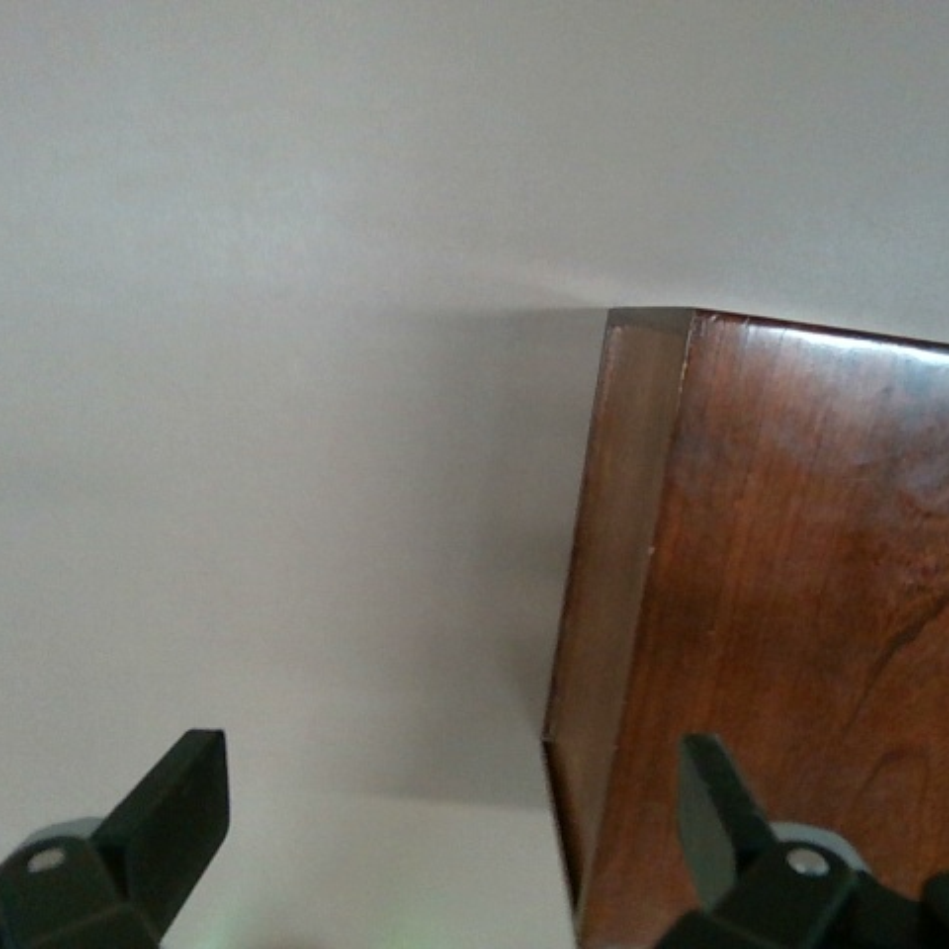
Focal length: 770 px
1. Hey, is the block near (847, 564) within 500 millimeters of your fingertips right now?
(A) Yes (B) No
A
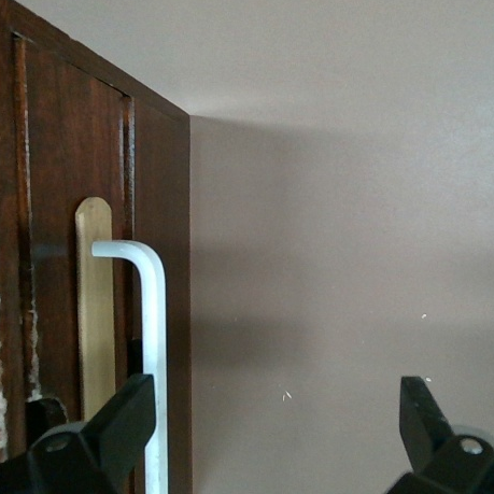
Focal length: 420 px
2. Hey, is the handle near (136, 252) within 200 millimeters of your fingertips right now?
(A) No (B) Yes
B
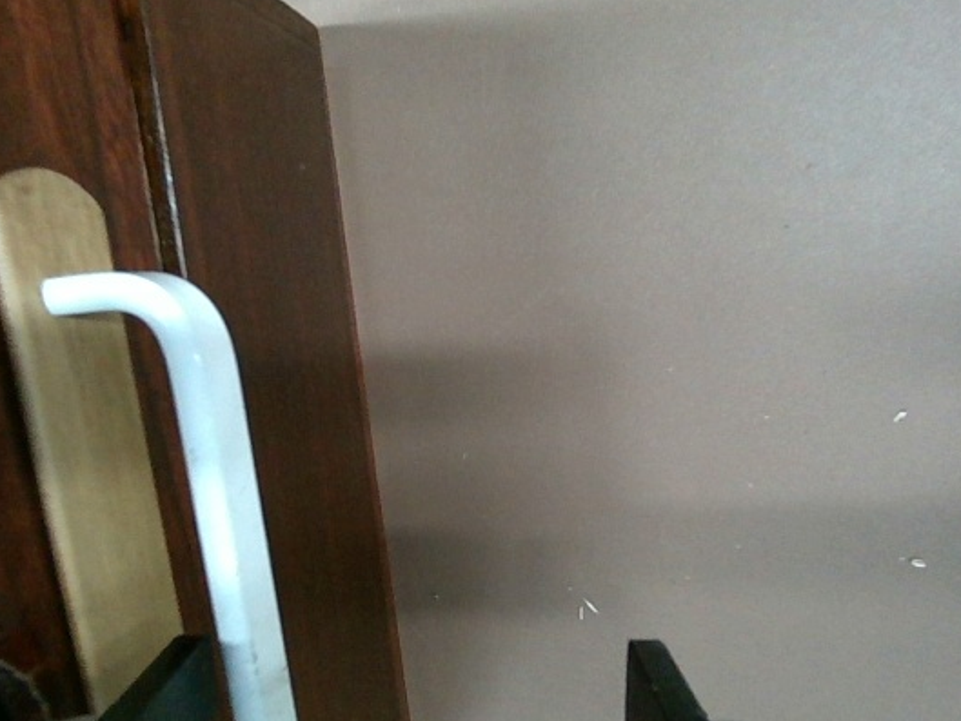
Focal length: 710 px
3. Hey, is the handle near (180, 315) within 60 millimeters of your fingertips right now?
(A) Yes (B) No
B
